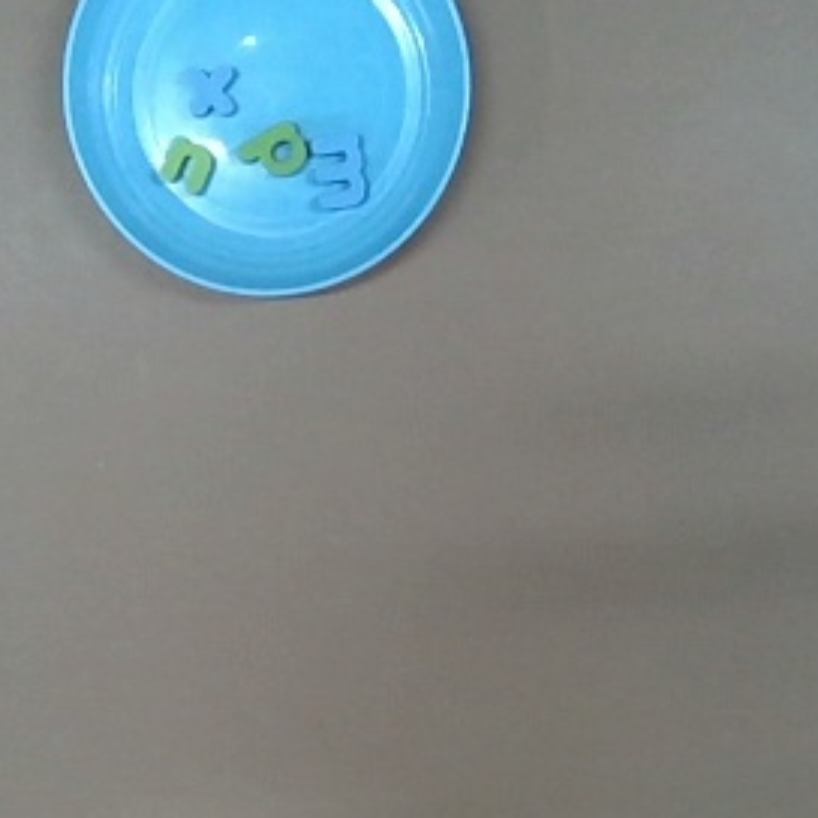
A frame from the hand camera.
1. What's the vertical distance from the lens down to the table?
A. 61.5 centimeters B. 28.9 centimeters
A
